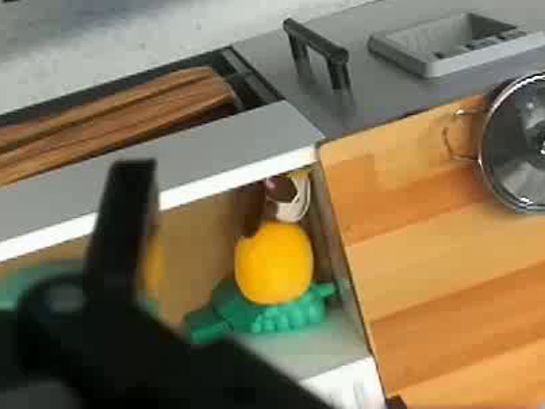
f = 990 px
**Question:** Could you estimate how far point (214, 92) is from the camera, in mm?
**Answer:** I'd estimate 925 mm.

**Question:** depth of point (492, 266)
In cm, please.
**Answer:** It's roughly 70.8 cm from the lens.

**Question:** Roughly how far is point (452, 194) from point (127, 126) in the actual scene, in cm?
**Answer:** I get 33.5 cm.

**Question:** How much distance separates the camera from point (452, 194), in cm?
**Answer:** 68.7 cm from the camera.

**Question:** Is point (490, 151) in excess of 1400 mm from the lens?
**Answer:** no

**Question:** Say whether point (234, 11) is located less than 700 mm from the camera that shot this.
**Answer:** no

